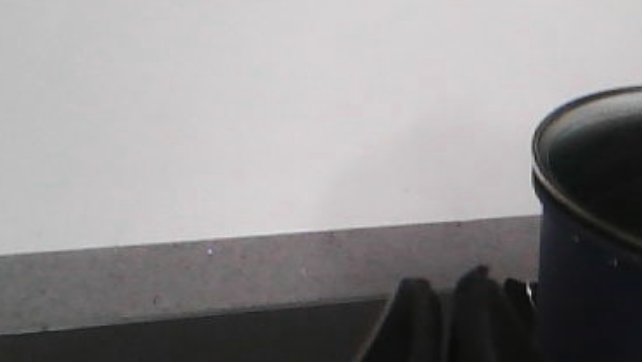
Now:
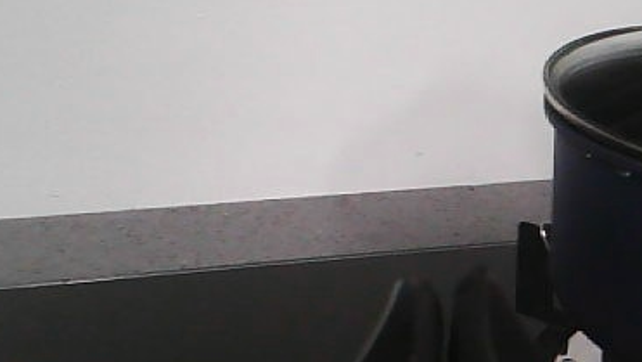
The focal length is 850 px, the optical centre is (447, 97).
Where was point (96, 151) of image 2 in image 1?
[79, 188]
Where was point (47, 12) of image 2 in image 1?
[31, 50]
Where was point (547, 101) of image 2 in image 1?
[535, 175]
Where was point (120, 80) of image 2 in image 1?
[104, 118]
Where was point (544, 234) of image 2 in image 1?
[530, 292]
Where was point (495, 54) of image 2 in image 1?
[485, 92]
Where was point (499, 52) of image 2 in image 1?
[488, 90]
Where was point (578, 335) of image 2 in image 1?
out of view
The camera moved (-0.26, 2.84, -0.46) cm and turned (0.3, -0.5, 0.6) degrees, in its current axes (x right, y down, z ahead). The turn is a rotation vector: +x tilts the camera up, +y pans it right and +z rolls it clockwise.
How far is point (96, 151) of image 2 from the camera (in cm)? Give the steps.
In image 1: (79, 188)
Lens distortion: small
Without the rotation = (79, 188) rotated by (-0.3, 0.5, -0.6) degrees = (89, 196)
Shift in y = 196 - 151 = 45 px
Pixels from centre = 196 - 97 = 99 px
Depth = (focal length * move down - pixels from centre * move ahead) / shift = (850 * 2.84 - 99 * (-0.46)) / 45 = (2414 - (-45.54)) / 45 = 2459.54 / 45 = 54.7 cm
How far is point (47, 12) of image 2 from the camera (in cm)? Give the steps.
In image 1: (31, 50)
Lens distortion: small
Without the rotation = (31, 50) rotated by (-0.3, 0.5, -0.6) degrees = (40, 59)
Shift in y = 59 - 12 = 47 px
Pixels from centre = 59 - 97 = -38 px
Depth = (focal length * move down - pixels from centre * move ahead) / shift = (850 * 2.84 - (-38) * (-0.46)) / 47 = (2414 - 17.48) / 47 = 2396.52 / 47 = 51.0 cm
